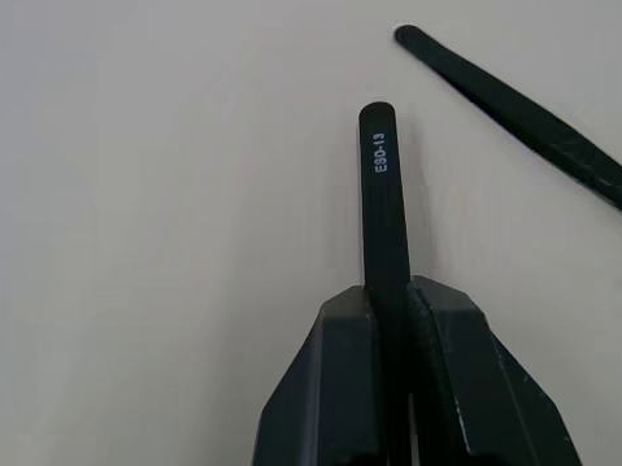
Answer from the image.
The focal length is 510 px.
[request] How far is the surface at 603,316 from the surface at 420,249 (inches)? Tell me briefly.
[reply] Estimated: 1.5 in.
[request] The tweezers located at 383,195 — depth (inches)? Answer in a sentence.
[reply] The depth is 4.3 in.
[request] Where along the depth axis is the surface at 447,110, counting from the camera (inches)? Tell me briefly.
[reply] Roughly 5.1 in.
[request] Distance to the surface at 481,157 exceeds distance to the surface at 179,441 by how much (inches)? Tell me briefly.
[reply] About 1.1 in further away.
[request] what depth is the surface at 531,204 at
Measure in inches. Answer in a sentence.
[reply] It's roughly 4.3 in from the lens.
